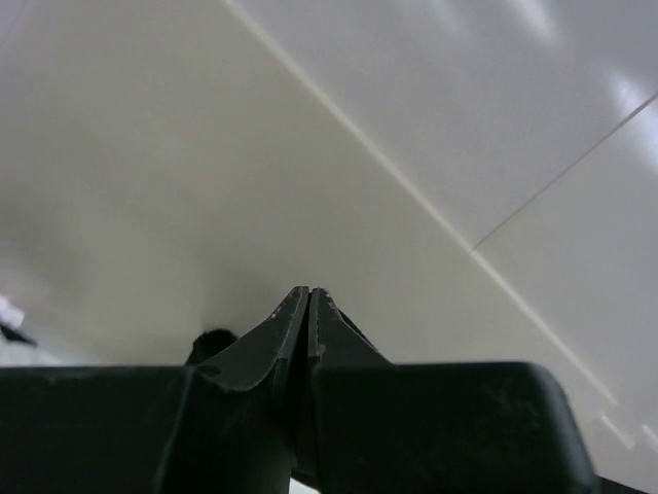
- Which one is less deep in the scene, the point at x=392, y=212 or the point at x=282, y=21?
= point at x=282, y=21
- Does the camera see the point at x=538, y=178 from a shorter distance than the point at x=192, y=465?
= No
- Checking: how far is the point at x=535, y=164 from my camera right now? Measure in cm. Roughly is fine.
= 54
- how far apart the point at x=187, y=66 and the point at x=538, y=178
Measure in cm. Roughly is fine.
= 47
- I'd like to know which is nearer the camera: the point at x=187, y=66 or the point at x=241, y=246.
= point at x=187, y=66
